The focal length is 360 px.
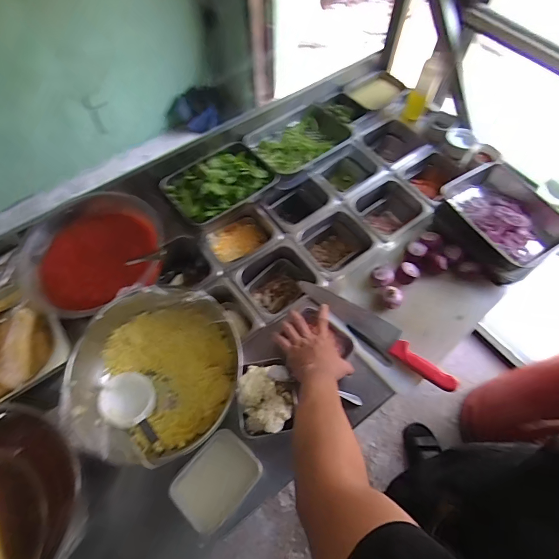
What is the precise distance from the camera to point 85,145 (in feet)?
6.231

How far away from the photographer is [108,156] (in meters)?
2.005

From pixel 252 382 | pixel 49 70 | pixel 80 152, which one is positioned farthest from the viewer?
pixel 80 152

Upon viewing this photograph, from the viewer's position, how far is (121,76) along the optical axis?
175.9 centimetres

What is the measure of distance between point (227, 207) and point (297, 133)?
1.044ft

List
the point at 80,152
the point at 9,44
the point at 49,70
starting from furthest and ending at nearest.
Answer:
the point at 80,152, the point at 49,70, the point at 9,44

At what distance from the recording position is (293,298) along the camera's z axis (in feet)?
2.928

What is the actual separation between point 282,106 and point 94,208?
0.600 metres

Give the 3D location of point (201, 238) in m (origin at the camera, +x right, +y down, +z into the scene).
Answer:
(-0.191, -0.101, 0.881)

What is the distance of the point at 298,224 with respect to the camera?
937mm

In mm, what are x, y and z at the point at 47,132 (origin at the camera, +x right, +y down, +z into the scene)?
(-1127, -717, 1747)

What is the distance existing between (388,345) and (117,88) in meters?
1.836

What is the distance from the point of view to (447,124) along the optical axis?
106.5cm

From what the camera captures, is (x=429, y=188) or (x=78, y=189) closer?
(x=429, y=188)

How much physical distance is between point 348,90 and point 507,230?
0.620m

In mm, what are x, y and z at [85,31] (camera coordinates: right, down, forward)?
(-823, -1047, 1520)

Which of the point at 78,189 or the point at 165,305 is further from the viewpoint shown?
the point at 78,189

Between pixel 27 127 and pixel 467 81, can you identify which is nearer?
pixel 467 81

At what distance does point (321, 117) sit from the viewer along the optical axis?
40.37 inches

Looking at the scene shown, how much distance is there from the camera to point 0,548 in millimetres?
504

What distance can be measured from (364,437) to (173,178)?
117.3cm

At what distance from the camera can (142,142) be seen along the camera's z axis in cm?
207.6

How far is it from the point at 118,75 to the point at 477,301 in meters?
1.868
